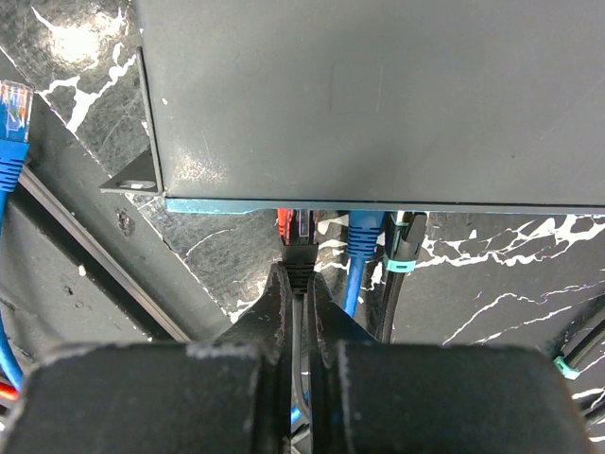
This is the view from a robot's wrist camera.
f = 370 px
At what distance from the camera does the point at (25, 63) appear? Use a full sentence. The distance between the camera and the point at (25, 63) comes out to 13.4cm.
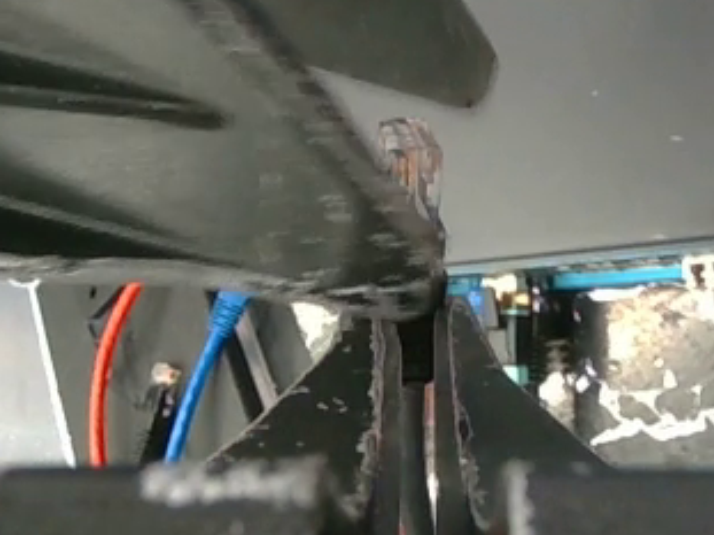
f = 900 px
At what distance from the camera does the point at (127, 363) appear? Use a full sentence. The distance between the camera and the point at (127, 363) comes out to 44.8cm.
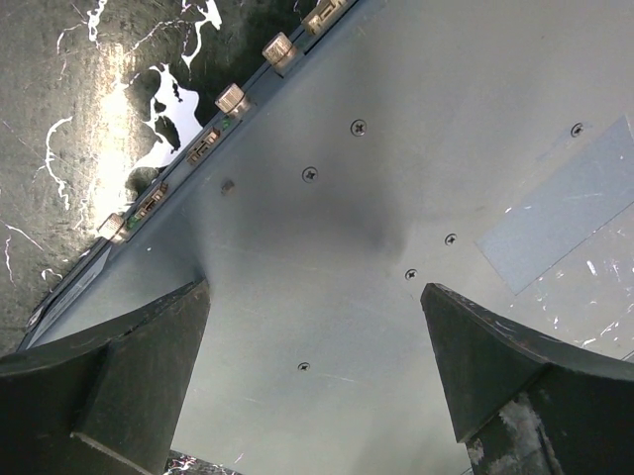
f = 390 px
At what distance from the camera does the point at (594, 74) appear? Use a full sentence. The distance between the camera and the point at (594, 74) comes out to 14.8cm.
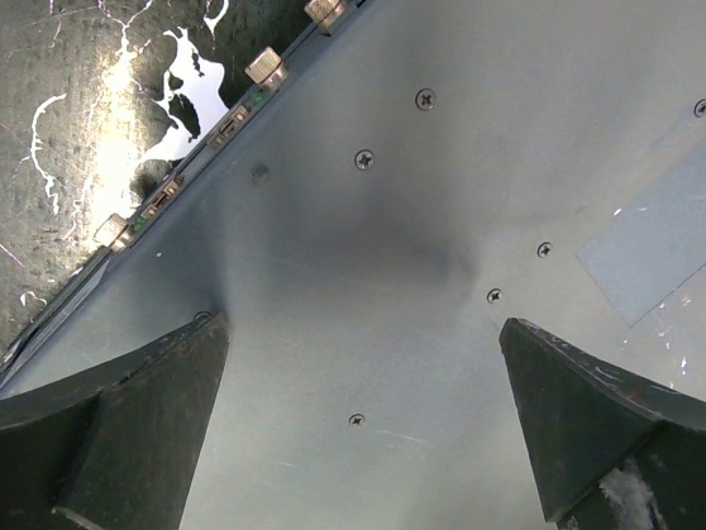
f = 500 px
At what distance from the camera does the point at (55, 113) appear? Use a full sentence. The distance between the camera and the point at (55, 113) comes out to 15.8cm.
